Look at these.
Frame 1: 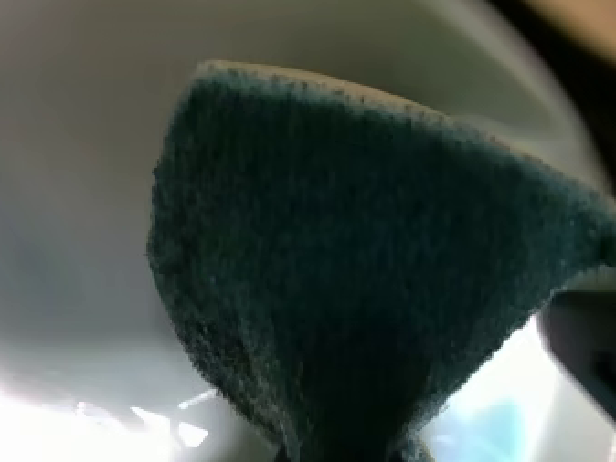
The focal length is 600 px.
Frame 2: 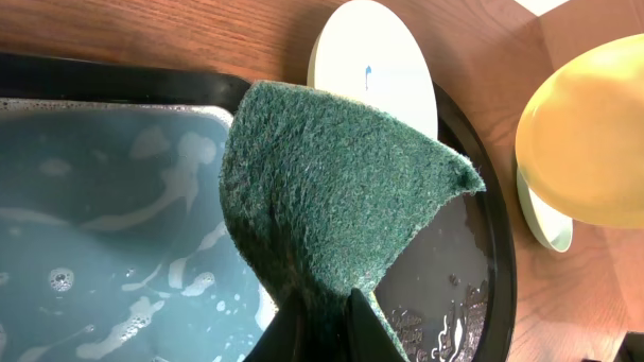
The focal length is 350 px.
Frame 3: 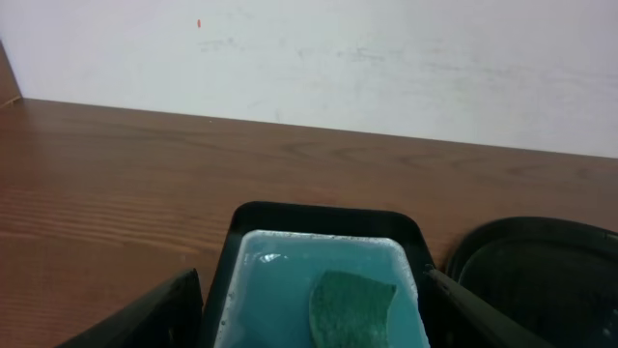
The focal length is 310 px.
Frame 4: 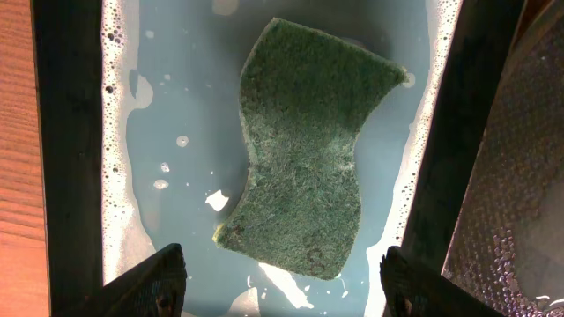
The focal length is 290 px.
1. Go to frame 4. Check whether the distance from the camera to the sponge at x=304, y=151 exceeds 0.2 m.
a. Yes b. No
b
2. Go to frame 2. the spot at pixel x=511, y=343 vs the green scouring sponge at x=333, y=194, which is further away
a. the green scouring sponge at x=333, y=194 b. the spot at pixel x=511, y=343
b
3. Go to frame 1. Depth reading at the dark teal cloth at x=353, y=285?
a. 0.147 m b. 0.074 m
b
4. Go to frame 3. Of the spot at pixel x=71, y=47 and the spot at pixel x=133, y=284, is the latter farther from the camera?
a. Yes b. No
b
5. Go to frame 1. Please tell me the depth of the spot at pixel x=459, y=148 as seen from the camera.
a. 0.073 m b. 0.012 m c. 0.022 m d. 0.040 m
a
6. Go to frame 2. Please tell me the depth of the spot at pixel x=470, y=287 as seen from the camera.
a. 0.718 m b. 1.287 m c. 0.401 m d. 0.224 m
c
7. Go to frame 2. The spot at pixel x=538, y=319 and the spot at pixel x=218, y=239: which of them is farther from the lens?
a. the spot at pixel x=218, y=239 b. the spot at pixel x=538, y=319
b
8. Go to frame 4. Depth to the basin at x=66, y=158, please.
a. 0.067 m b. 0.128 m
b
